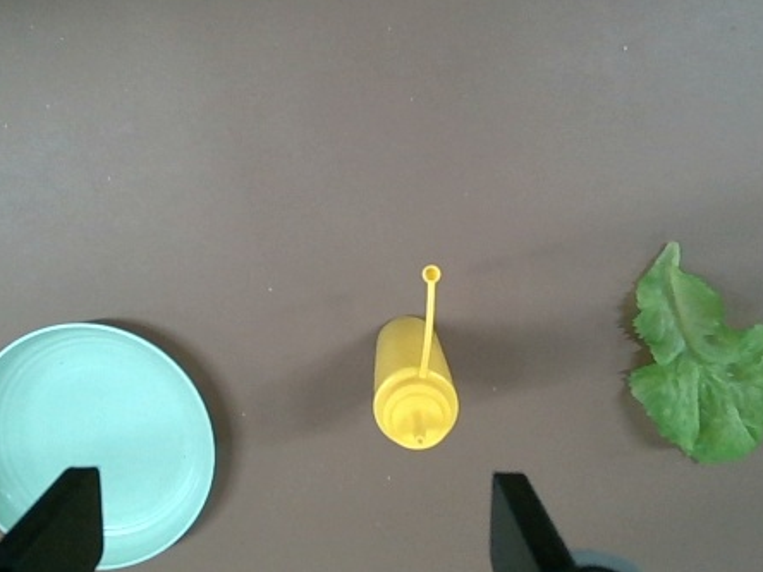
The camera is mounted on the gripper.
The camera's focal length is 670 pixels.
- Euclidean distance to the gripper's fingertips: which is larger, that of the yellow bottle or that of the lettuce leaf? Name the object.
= lettuce leaf
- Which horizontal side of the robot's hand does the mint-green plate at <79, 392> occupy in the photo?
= left
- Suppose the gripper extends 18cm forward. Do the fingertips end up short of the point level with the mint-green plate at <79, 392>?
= yes
